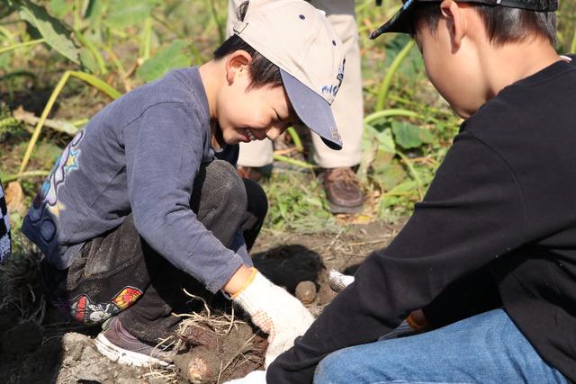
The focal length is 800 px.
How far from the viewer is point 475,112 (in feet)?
5.00

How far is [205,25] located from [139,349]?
126 inches

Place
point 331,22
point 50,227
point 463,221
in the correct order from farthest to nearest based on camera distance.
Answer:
point 331,22
point 50,227
point 463,221

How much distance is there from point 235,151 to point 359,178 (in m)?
1.17

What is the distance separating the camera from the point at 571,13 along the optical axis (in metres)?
4.64

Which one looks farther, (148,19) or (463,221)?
(148,19)

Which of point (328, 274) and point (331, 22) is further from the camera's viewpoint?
point (331, 22)

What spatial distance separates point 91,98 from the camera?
393 cm

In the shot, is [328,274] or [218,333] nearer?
[218,333]

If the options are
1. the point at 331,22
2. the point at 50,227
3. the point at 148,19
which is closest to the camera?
the point at 50,227

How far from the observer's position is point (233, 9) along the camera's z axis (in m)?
3.13

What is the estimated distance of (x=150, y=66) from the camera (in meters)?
3.48

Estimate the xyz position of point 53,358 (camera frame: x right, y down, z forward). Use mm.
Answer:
(-641, 455, 2180)

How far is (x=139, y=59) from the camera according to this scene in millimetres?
3750

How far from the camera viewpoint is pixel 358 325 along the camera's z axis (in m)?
1.60

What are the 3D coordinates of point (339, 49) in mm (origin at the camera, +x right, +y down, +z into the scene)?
(128, -353, 1965)

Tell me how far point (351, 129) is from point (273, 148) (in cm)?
44

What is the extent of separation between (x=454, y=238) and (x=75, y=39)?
115 inches

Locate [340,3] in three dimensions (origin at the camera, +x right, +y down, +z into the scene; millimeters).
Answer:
(212, -762, 3213)

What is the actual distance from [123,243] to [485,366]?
0.99m

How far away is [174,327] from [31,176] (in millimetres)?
1355

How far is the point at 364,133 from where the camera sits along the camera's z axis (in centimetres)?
348

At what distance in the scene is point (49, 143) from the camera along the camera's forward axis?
3.39 m
